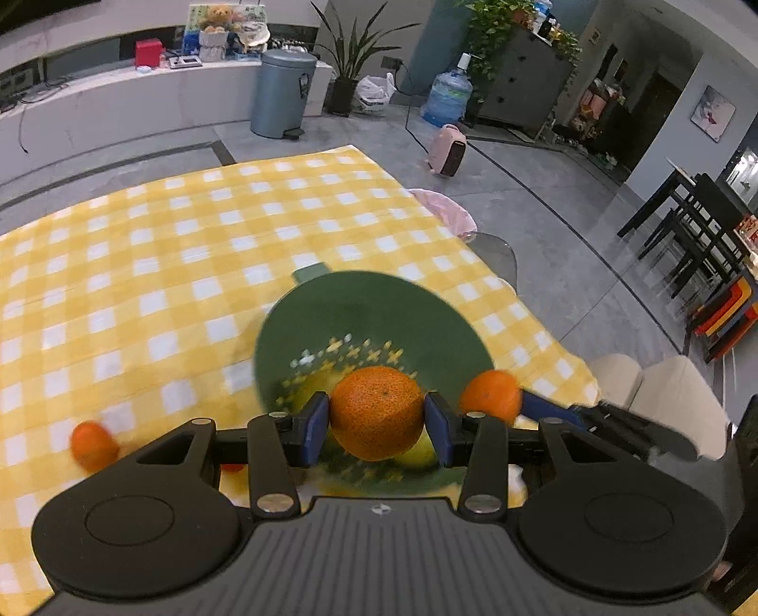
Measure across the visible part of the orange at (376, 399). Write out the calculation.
Real span ≈ 4.1 cm
Edge pixels: (376, 366), (376, 460)
Span in pixels = 460 - 366 = 94 px
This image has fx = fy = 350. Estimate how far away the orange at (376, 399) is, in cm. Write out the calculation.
Distance = focal length × real span / span in pixels = 350 × 4.1 / 94 = 15.3 cm
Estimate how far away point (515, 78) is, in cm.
221.1
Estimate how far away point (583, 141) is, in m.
3.898
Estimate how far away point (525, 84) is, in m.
2.313
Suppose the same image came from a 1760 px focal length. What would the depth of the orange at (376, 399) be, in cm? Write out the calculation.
Distance = focal length × real span / span in pixels = 1760 × 4.1 / 94 = 76.8 cm
